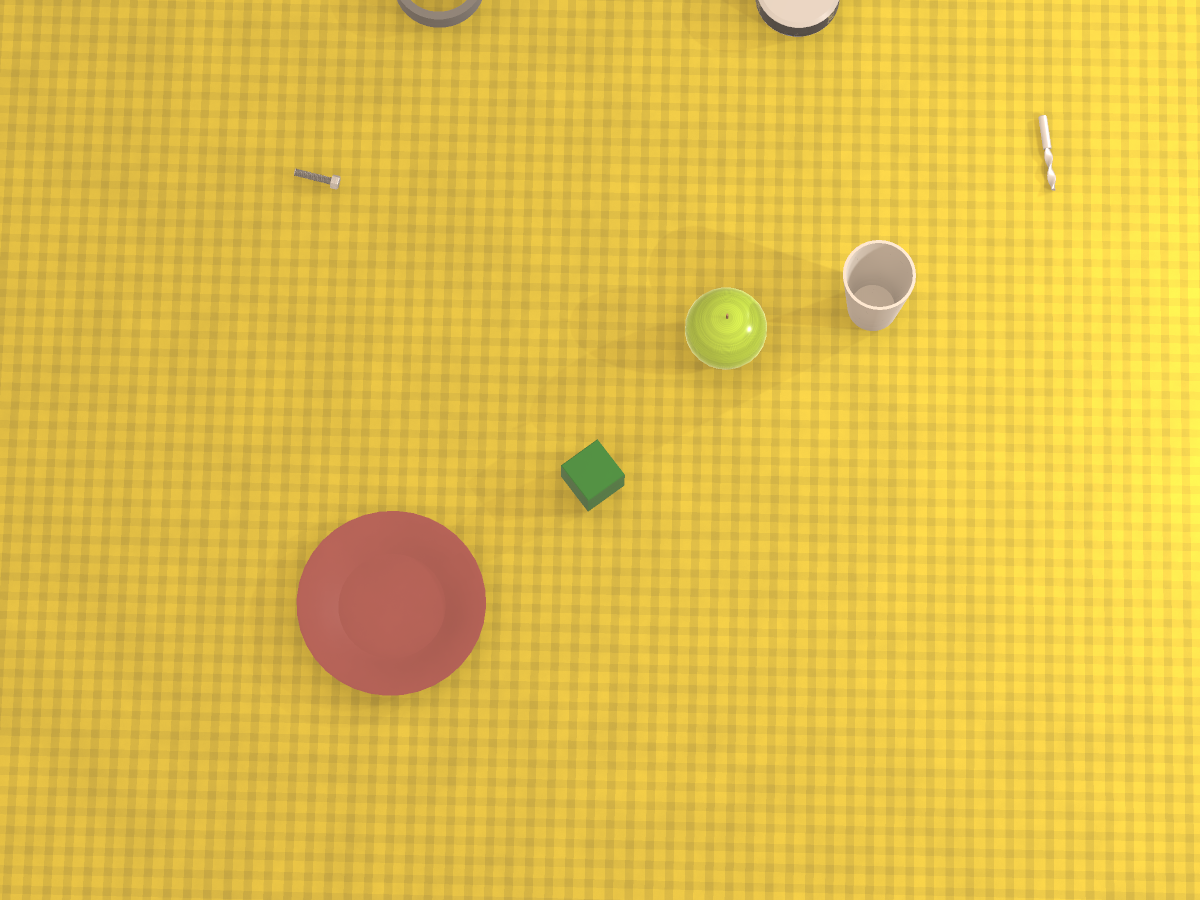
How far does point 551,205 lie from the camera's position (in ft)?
14.82

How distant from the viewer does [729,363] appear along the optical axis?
14.519 feet

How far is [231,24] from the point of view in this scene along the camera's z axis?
4564 mm

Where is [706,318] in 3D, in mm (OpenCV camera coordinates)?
(104, -128, 4413)

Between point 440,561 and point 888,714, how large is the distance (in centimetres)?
45.9

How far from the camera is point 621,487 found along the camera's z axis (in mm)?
4440

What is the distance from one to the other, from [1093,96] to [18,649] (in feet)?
3.94

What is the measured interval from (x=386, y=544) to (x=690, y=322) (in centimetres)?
36.7

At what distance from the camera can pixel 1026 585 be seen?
173.96 inches

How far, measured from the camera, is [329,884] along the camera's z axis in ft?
14.24

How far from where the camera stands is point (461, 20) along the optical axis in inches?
179.56

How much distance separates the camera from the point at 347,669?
438.0cm

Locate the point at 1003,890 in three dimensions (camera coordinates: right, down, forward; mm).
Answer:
(386, 422, 4341)

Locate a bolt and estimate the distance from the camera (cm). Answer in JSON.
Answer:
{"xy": [319, 178], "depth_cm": 451.3}

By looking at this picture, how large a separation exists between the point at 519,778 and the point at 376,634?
0.20 metres
